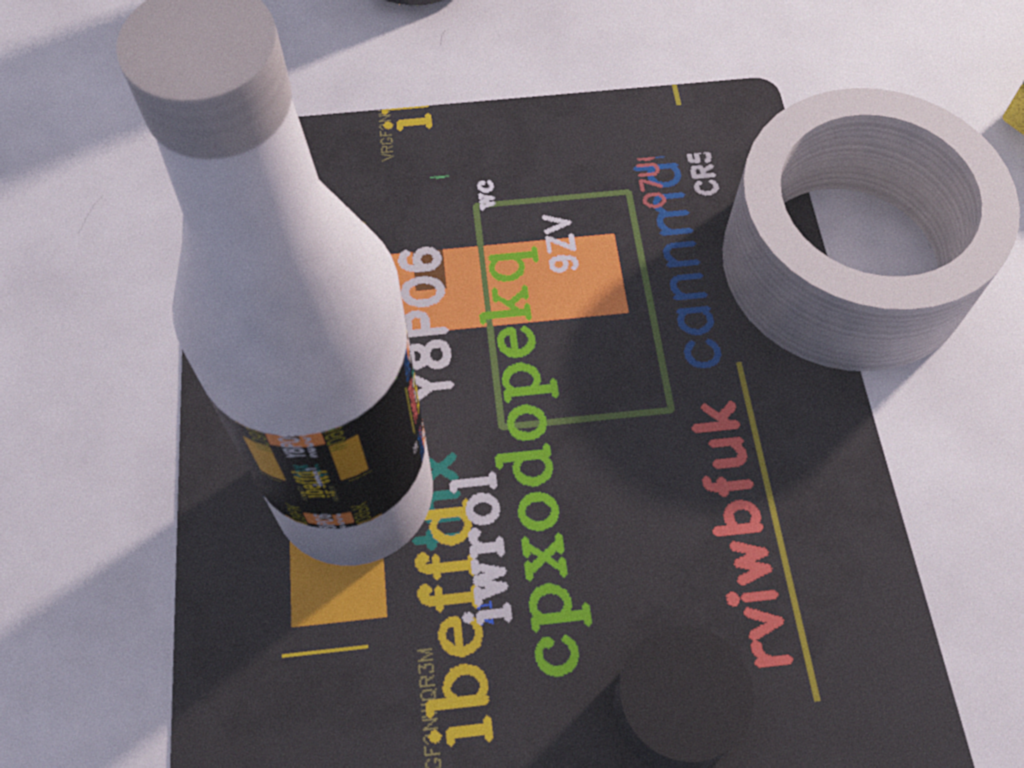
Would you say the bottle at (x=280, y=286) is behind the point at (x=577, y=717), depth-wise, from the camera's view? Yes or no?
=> No.
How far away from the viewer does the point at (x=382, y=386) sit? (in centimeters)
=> 29.9
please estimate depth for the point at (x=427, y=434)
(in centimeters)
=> 42.4
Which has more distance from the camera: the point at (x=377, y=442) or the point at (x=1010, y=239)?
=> point at (x=1010, y=239)
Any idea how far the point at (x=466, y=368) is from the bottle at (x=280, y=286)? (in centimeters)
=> 18.7
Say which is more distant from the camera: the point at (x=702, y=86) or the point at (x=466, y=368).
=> point at (x=702, y=86)
